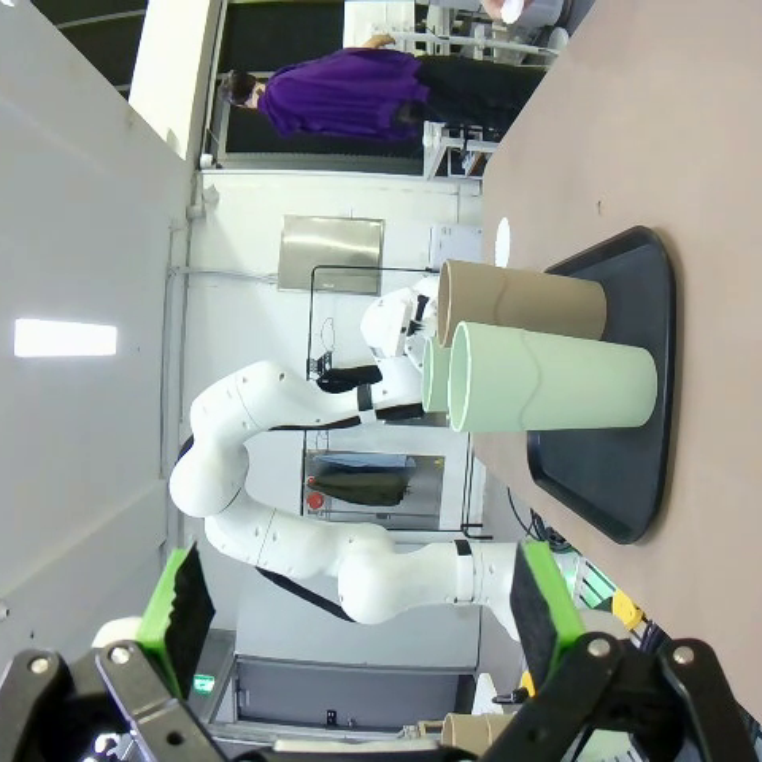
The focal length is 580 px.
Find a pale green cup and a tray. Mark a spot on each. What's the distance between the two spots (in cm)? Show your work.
Pale green cup: at (519, 380), depth ~ 40.2 cm
Tray: at (604, 472), depth ~ 50.0 cm
Gap in the image plane ~ 14.1 cm
Depth gap = 50.0 - 40.2 = 9.8 cm
Total distance = sqrt(gap in the image plane**2 + depth gap**2) = sqrt(14.1**2 + 9.8**2) = 17.2 cm
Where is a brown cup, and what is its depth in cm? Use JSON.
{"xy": [540, 302], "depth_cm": 50.7}
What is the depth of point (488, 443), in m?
1.01
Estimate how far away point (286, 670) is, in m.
4.37
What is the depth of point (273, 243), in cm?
447.6
